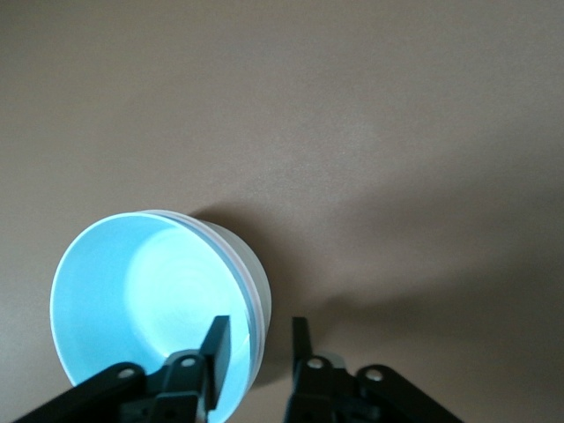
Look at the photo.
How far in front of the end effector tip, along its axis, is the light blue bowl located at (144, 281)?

5.9 centimetres

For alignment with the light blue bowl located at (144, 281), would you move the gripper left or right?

left

